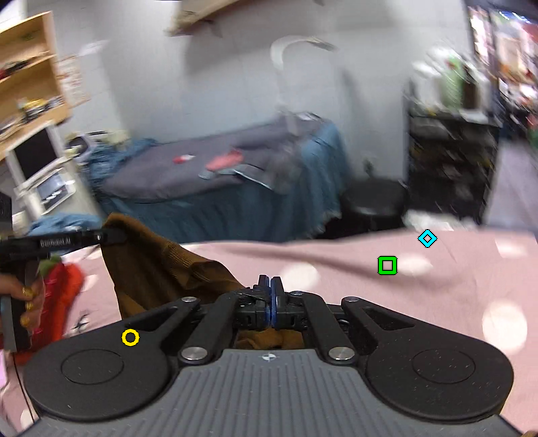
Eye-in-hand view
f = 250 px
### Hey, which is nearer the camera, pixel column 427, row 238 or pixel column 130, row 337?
pixel column 130, row 337

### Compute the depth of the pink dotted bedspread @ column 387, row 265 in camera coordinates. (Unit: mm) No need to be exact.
366

